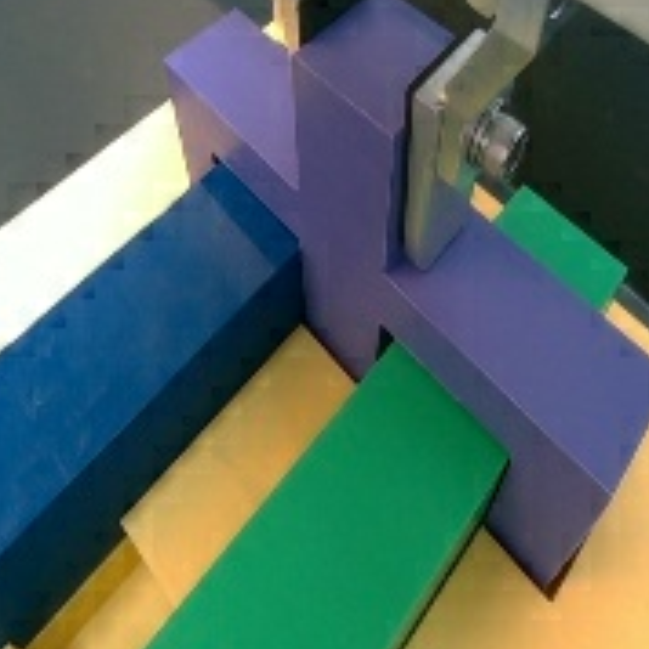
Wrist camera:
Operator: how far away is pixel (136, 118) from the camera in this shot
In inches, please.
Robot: Its depth is about 12.0 inches.
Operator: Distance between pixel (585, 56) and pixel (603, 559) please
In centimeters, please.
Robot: Close to 16.1 centimeters.
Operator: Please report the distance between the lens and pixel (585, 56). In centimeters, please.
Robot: Estimated at 23.5 centimeters.
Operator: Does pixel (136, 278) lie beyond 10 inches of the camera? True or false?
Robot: False
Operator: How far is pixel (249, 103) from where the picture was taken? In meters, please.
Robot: 0.171 meters from the camera.
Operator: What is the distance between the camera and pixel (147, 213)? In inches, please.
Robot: Depth: 8.2 inches.
